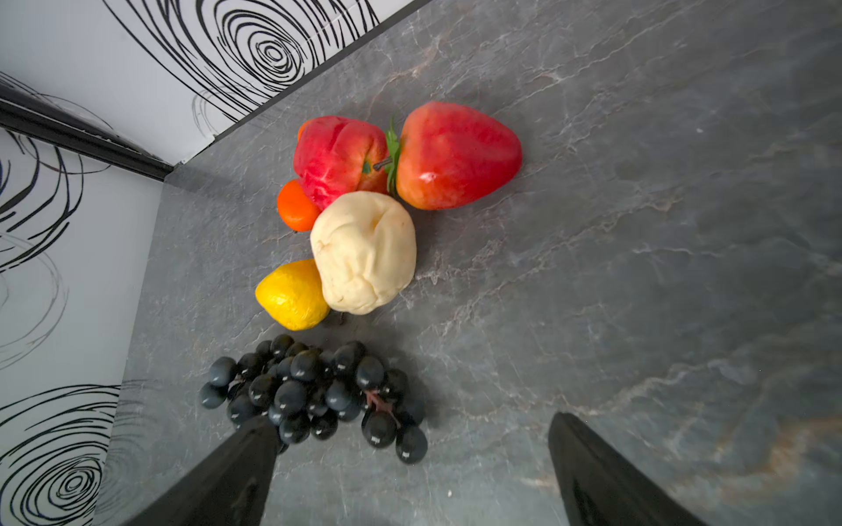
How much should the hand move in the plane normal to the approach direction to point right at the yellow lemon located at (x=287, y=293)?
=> 91 millimeters left, 25 millimeters down
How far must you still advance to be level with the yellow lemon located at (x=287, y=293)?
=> roughly 117 millimeters
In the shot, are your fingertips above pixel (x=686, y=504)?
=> yes
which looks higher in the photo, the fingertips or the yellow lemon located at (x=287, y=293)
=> the yellow lemon located at (x=287, y=293)
